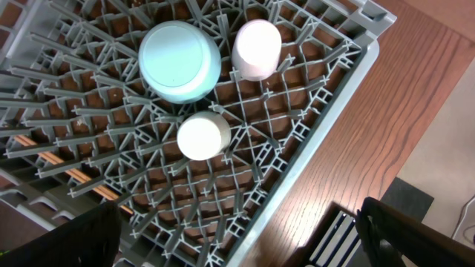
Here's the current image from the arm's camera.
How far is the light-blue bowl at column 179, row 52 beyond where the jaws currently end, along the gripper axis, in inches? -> 10.3 in
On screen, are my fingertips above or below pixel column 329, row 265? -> Above
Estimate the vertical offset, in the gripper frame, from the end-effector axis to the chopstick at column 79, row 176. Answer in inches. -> Down 6.7 in
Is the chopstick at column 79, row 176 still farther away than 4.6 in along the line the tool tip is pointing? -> Yes
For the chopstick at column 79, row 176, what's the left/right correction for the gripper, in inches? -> Left 10.7 in
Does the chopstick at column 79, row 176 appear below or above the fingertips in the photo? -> Above
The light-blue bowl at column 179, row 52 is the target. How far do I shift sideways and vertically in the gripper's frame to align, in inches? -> Left 3.0 in, up 1.4 in
